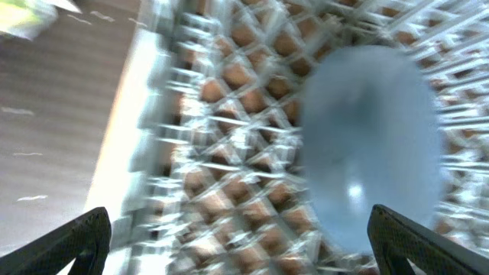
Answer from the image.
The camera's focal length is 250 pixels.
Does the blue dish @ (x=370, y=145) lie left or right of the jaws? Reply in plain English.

From what I can see, right.

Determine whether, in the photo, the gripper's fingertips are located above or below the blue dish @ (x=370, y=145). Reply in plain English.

The gripper's fingertips appear below the blue dish @ (x=370, y=145) in the photo.

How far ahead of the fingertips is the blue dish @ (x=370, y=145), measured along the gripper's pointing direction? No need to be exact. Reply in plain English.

89 millimetres forward.

